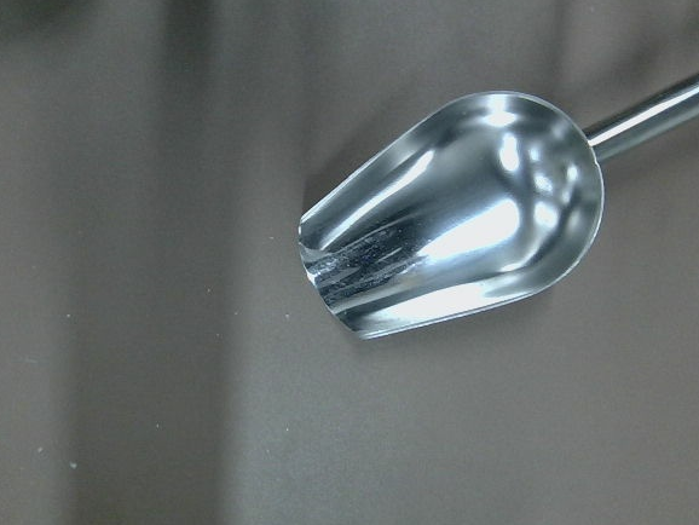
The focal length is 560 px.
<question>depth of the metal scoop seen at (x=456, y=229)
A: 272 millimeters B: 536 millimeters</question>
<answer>A</answer>
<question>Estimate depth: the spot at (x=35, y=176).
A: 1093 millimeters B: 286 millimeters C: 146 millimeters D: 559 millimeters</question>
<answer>B</answer>
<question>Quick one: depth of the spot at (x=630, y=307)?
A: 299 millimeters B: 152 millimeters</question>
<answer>A</answer>
